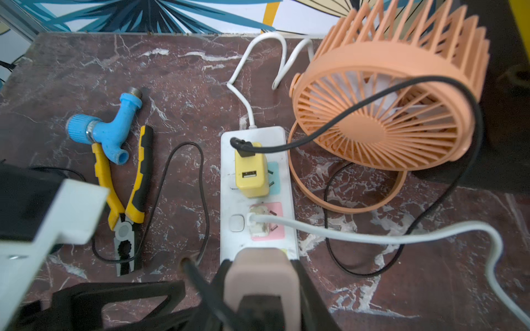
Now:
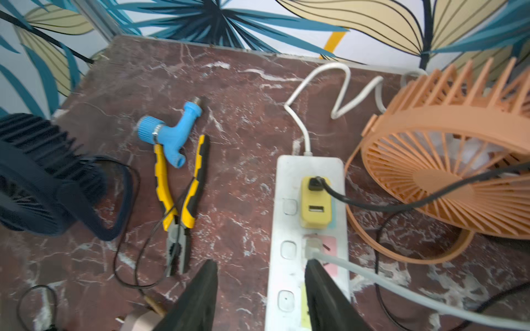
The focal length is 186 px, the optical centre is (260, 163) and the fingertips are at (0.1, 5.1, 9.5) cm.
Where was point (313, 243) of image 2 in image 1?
[257, 210]
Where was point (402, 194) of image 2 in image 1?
[340, 149]
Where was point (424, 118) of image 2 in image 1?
[340, 59]
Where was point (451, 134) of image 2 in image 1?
[362, 74]
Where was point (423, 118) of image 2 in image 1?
[339, 59]
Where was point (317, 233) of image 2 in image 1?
[263, 201]
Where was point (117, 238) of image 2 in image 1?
[61, 249]
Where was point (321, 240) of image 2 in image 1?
[267, 207]
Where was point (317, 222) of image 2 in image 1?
[250, 186]
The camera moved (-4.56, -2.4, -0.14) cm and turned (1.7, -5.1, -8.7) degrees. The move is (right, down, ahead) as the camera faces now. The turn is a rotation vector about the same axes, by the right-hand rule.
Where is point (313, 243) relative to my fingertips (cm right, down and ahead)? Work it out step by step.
Same point in image 1: (257, 210)
Lens distortion: small
Corrected for the turn = (257, 210) rotated by (-1.7, 5.1, 8.7) degrees = (266, 216)
Shift in x = 266 - 313 = -47 px
Pixels from centre = 266 - 260 = 6 px
Depth = (focal length × move right - pixels from centre × move ahead) / shift = (186 × (-4.56) - 6 × (-0.14)) / (-47) = (-848.16 - (-0.84)) / (-47) = -847.32 / (-47) = 18.0 cm
Right of the camera ≈ 5.1 cm
Down from the camera ≈ 7.2 cm
Offset = (right, down, depth) - fingertips = (5.1, 7.2, 18.0) - (0.1, 5.1, 9.5) = (5.0, 2.1, 8.5) cm
Would the fingertips close on that exact spot? no
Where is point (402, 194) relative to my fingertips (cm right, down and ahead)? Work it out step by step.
Same point in image 1: (340, 149)
Lens distortion: small
Corrected for the turn = (340, 149) rotated by (-1.7, 5.1, 8.7) degrees = (361, 168)
Shift in x = 361 - 402 = -41 px
Pixels from centre = 361 - 260 = 101 px
Depth = (focal length × move right - pixels from centre × move ahead) / shift = (186 × (-4.56) - 101 × (-0.14)) / (-41) = (-848.16 - (-14.14)) / (-41) = -834.02 / (-41) = 20.3 cm
Right of the camera ≈ 15.5 cm
Down from the camera ≈ 3.1 cm
Offset = (right, down, depth) - fingertips = (15.5, 3.1, 20.3) - (0.1, 5.1, 9.5) = (15.4, -2.0, 10.8) cm
Would the fingertips close on that exact spot? no
